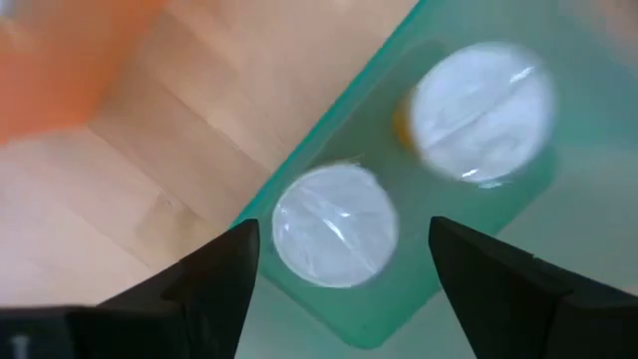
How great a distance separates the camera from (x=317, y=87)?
182mm

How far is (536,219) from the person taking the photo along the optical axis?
0.186m

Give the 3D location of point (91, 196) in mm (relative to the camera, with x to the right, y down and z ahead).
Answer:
(-141, 11, 200)

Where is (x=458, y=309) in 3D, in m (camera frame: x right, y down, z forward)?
(0.039, 0.037, 0.091)

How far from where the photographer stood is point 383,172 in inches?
7.32

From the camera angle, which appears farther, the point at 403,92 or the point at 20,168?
the point at 20,168

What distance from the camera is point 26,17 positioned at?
122mm

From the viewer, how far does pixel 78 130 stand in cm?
19.4

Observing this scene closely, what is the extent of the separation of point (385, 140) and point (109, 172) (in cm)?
16.7

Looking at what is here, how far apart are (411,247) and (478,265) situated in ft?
0.375

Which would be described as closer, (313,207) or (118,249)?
(313,207)

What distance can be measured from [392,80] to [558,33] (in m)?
0.090

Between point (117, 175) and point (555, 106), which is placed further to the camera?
point (117, 175)

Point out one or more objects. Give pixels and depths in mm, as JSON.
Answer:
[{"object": "white-capped bottle", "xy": [335, 223], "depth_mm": 123}]

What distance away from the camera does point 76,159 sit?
197 mm

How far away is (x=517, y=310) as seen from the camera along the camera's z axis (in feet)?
0.222

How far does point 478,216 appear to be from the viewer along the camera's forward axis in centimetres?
18.7
